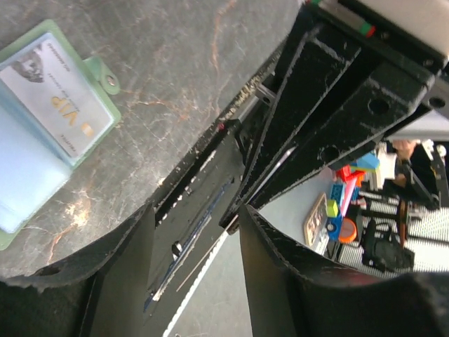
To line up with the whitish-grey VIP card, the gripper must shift left.
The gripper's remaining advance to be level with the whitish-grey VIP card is 0.128 m.
